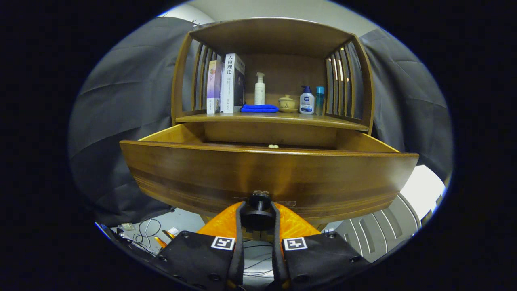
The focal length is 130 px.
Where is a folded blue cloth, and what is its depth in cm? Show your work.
Location: (259, 108)
Edges: (240, 108), (278, 108)
Span in pixels = 278 - 240 = 38 px
Physical span ≈ 13.4 cm
Distance from the camera = focal length * physical span / span in pixels = 130 * 13.4 / 38 = 45.8 cm
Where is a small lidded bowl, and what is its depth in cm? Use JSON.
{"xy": [287, 102], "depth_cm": 47.2}
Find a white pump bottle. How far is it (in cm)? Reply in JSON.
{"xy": [259, 90], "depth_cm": 47.8}
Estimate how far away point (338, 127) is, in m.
0.27
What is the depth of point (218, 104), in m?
0.44
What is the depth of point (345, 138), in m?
0.34
